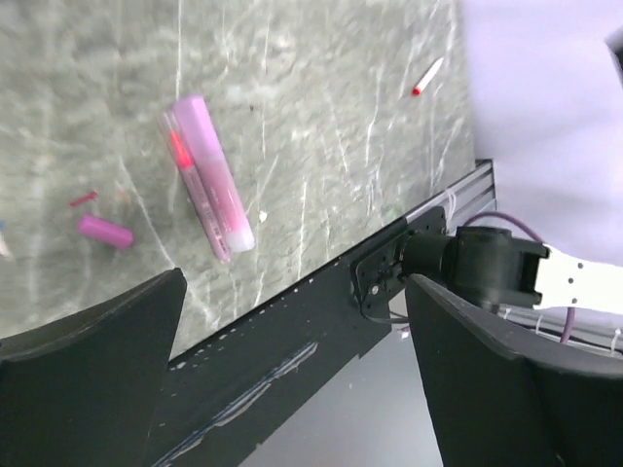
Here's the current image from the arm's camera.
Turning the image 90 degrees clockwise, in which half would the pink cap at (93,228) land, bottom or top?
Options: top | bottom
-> top
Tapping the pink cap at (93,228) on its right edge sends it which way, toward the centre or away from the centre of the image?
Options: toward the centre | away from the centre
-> away from the centre
